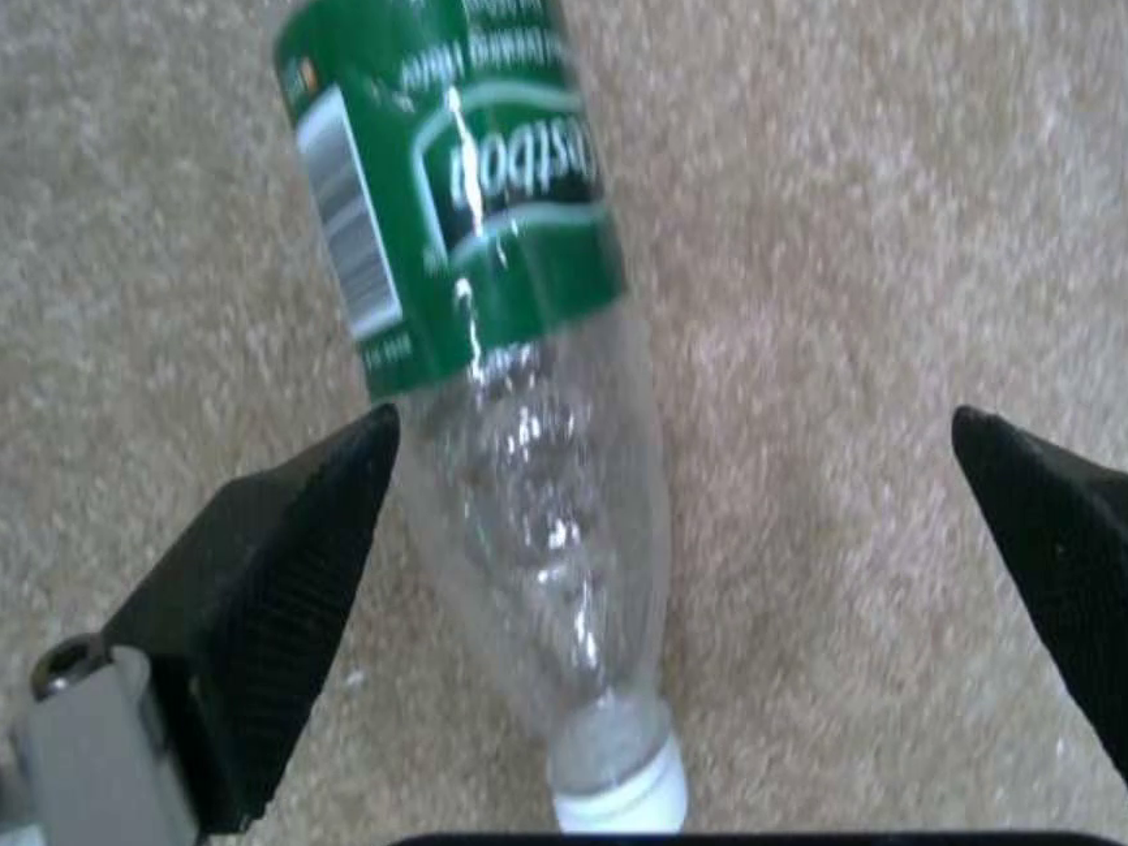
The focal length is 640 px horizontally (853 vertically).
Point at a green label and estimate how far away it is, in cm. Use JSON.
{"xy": [427, 77], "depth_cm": 11.7}
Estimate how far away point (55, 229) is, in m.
0.129
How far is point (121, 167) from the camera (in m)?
0.133
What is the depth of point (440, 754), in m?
0.152
